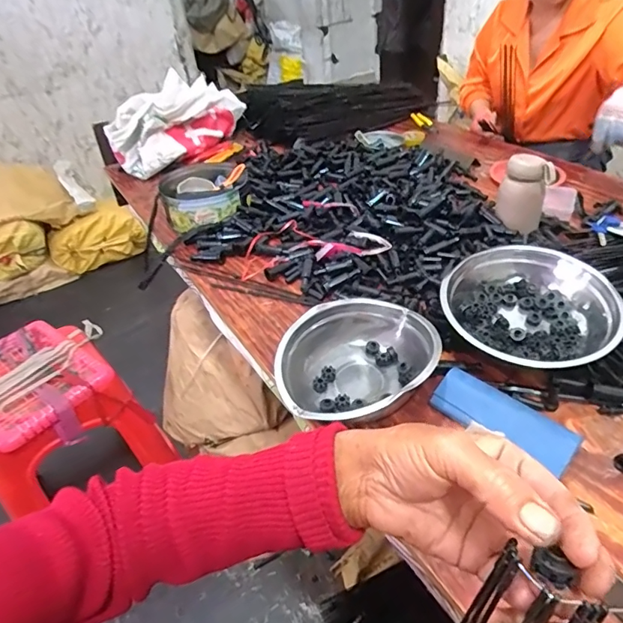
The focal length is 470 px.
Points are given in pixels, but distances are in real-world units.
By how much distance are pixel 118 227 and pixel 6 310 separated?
1.959ft

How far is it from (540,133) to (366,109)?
0.53m

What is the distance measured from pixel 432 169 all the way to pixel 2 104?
227.7cm

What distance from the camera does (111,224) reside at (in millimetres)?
2307

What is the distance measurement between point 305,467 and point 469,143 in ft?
4.02

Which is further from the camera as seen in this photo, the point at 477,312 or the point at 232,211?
the point at 232,211

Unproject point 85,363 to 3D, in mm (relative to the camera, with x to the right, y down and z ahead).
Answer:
(-500, 116, 1080)

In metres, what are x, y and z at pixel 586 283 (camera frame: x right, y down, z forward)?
(0.356, -0.036, 0.592)

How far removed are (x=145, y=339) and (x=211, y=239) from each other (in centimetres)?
114.8

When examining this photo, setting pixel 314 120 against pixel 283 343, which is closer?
pixel 283 343

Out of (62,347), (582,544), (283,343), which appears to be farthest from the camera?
(62,347)

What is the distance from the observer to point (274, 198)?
1.02 m

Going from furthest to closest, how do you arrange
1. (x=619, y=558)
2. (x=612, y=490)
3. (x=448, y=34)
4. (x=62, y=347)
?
(x=448, y=34) → (x=62, y=347) → (x=612, y=490) → (x=619, y=558)

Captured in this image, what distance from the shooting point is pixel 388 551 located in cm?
111.8

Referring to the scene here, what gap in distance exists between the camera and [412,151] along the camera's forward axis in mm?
1160

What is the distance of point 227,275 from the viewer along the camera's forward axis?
0.86 m

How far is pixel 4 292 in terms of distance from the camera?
6.995 feet

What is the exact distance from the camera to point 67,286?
224.0cm

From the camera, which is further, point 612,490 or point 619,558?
point 612,490

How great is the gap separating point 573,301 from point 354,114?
989 millimetres

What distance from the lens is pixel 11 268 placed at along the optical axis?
2.10 m

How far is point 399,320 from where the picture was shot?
64.7cm

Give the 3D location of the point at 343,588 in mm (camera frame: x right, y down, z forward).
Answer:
(77, 646, 1105)
